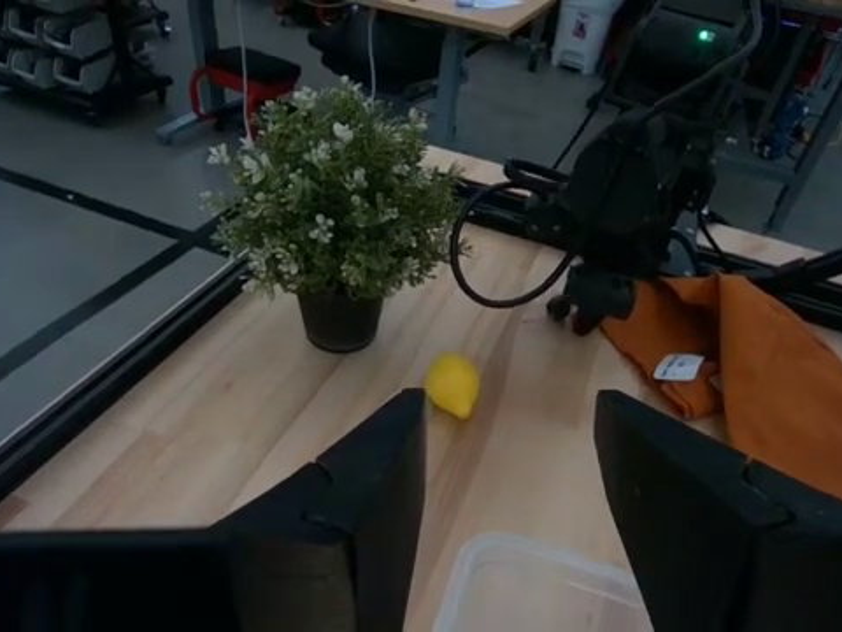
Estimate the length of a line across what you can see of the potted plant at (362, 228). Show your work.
Actual size ≈ 15.9 cm
Edge pixels: (256, 129), (421, 282)
Apparent size = √((421 - 256)² + (282 - 129)²) = 225 px
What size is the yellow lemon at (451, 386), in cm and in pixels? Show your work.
Actual size ≈ 4.5 cm
Edge pixels: (443, 408), (462, 357)
Apparent size = √((462 - 443)² + (408 - 357)²) = 54 px
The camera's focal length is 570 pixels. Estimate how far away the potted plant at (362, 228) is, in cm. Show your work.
Distance from the camera = focal length · actual size / apparent size = 570 · 15.9 / 225 = 40.3 cm
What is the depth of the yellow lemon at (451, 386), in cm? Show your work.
Distance from the camera = focal length · actual size / apparent size = 570 · 4.5 / 54 = 47.5 cm
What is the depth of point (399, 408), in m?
0.096
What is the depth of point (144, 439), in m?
0.418
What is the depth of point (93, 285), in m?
1.856
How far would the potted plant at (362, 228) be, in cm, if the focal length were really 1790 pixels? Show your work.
Distance from the camera = focal length · actual size / apparent size = 1790 · 15.9 / 225 = 126.5 cm
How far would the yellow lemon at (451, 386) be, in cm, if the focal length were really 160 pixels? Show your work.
Distance from the camera = focal length · actual size / apparent size = 160 · 4.5 / 54 = 13.3 cm
